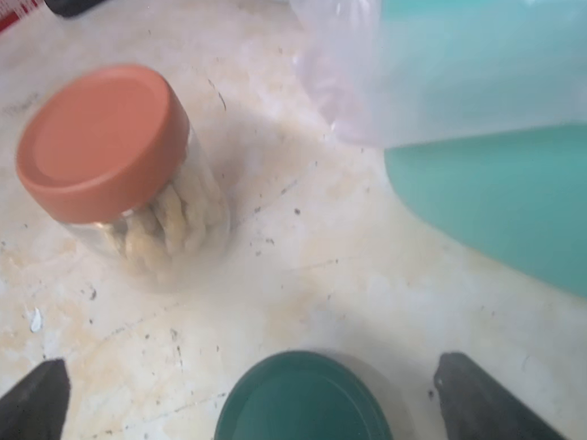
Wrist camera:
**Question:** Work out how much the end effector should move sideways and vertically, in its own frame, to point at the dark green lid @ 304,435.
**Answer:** Right by 24 mm and down by 88 mm.

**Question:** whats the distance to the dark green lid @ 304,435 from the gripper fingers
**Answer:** About 101 mm.

